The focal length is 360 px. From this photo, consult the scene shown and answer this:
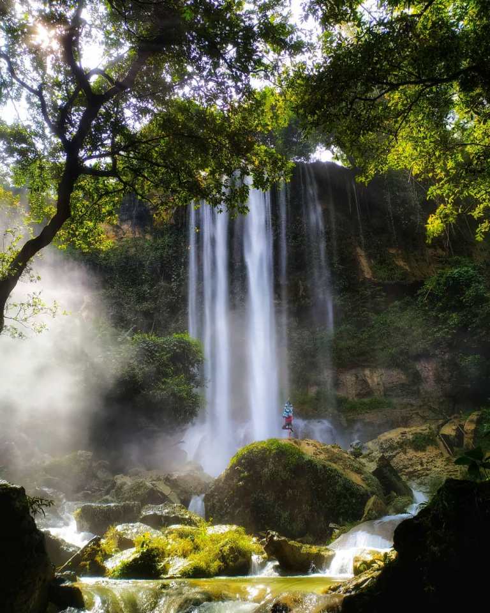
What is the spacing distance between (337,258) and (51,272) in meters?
19.5

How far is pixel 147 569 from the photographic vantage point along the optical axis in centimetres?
570

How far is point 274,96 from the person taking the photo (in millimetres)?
7305

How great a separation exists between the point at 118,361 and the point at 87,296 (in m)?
11.6

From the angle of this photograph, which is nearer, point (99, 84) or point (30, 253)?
point (30, 253)

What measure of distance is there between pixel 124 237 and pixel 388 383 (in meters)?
22.1

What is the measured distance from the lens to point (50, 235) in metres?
5.90

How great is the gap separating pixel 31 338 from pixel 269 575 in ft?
46.8

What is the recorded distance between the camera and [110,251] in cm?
2764

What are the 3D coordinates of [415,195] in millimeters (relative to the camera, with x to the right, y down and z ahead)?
(10891, -7090, 23375)

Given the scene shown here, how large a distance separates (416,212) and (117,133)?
2293 cm

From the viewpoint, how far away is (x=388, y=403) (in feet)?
61.6

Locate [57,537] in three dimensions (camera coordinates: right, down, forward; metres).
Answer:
(-3.47, 4.29, 6.77)

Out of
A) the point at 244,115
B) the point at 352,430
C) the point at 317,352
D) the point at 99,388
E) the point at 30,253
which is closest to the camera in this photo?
the point at 30,253

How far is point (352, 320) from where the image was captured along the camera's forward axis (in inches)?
909

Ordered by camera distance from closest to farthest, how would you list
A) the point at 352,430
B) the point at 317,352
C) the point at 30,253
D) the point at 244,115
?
1. the point at 30,253
2. the point at 244,115
3. the point at 352,430
4. the point at 317,352

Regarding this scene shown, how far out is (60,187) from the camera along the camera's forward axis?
19.5 ft

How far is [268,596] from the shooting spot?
4.62 meters

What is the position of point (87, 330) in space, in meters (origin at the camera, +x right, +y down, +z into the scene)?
(-7.13, 1.08, 16.55)

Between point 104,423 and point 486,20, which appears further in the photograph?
point 104,423

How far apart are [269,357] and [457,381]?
10820mm

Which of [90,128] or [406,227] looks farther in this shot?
[406,227]

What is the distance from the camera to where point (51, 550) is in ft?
20.9
